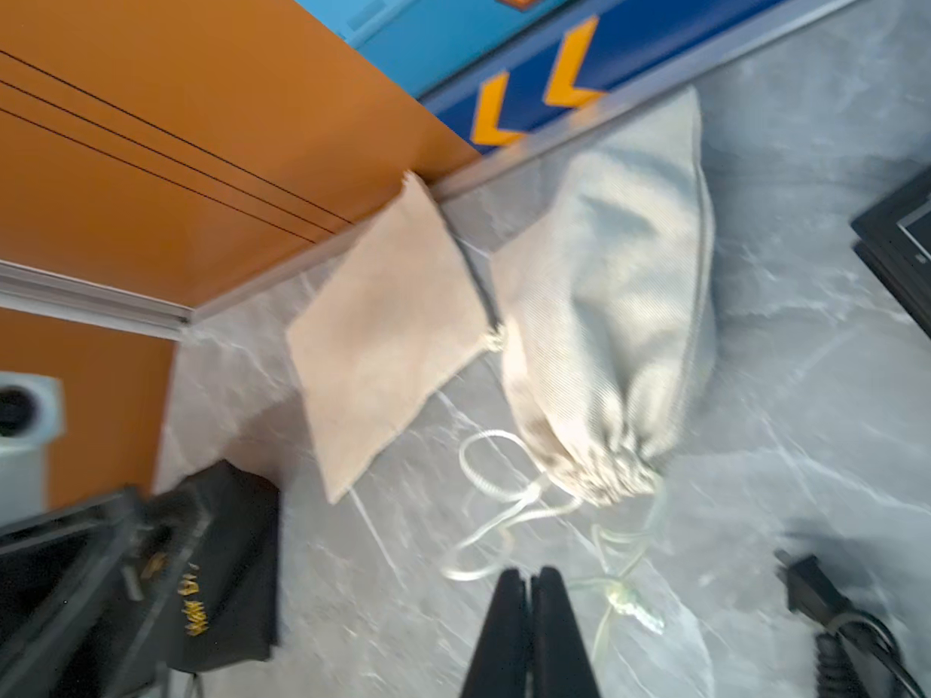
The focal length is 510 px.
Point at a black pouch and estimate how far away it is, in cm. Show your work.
Pixel: (226, 629)
Endpoints: (220, 666), (235, 467)
Apparent span = sqrt((235 - 220)**2 + (666 - 467)**2) = 200 px
Physical span ~ 17.9 cm
Depth = focal length * physical span / apparent span = 510 * 17.9 / 200 = 45.6 cm
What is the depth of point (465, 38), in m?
0.389
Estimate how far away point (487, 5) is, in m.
0.365
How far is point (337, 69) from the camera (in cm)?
40.8
